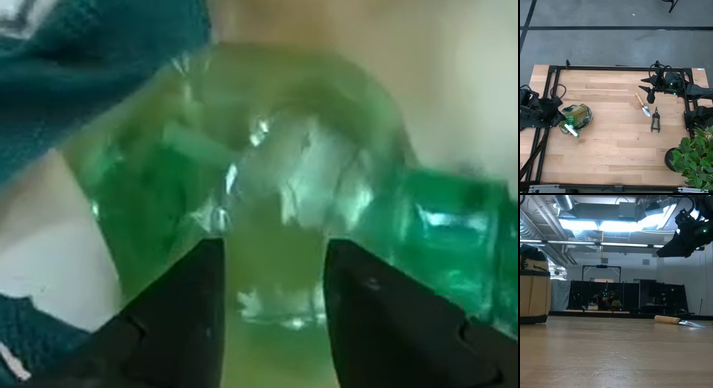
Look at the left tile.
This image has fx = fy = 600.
[request] What's the z-distance of the spot at x=463, y=349 from the camera (centimeters)?
[reply] approximately 6.9 centimeters
[request] What is the depth value of the spot at x=181, y=292 (centimeters)?
[reply] approximately 8.0 centimeters
[request] Compute the depth of the spot at x=101, y=329 in camera coordinates. Report lengths in centimeters.
[reply] approximately 7.0 centimeters
[request] What is the distance between the camera and the spot at x=385, y=318 (centimeters)?
[reply] approximately 7.8 centimeters
[request] Work out whether the spot at x=372, y=338 or the spot at x=177, y=377 is the more distant one.
[reply] the spot at x=372, y=338
[request] Along the viewing direction, how far away is the spot at x=385, y=344 (centimeters)?
[reply] approximately 7.9 centimeters
